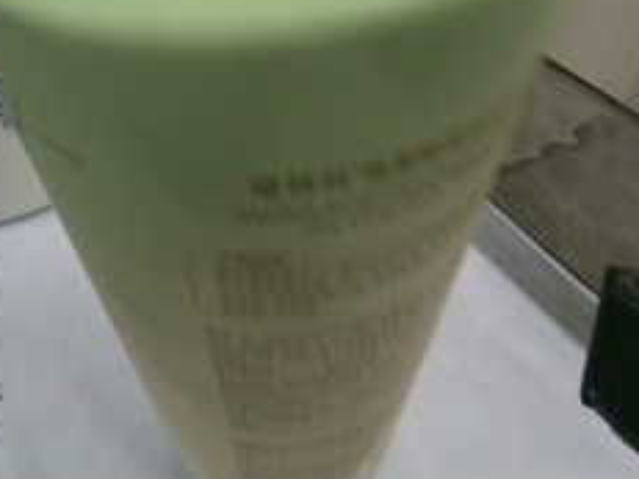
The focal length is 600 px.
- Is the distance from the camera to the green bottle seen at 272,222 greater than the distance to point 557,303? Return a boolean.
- False
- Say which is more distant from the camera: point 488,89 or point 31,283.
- Point 31,283.
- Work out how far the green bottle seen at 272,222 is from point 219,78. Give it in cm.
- 2.1 centimetres.
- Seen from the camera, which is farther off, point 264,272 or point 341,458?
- Point 341,458.
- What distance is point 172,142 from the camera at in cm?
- 6.1 centimetres.
